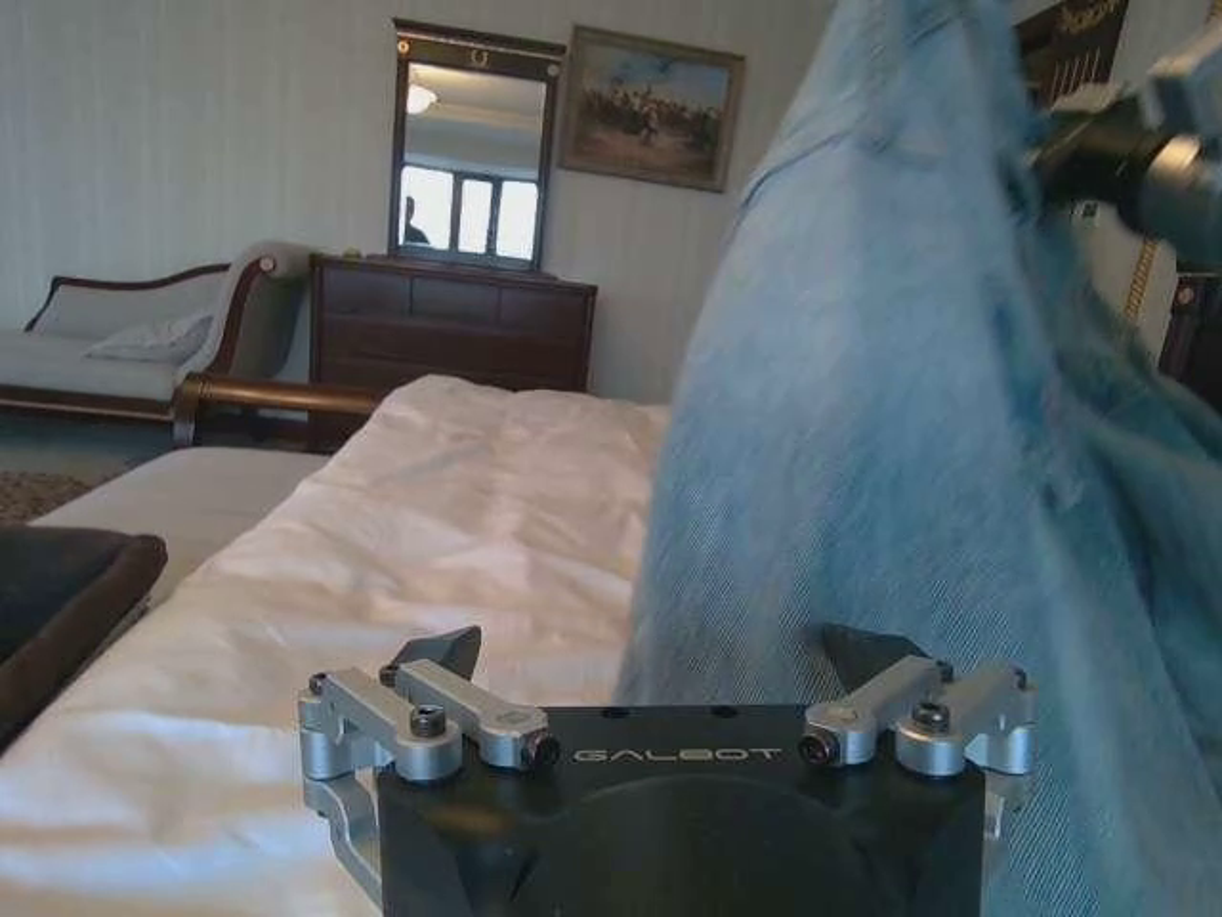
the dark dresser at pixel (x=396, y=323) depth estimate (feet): 10
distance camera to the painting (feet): 11
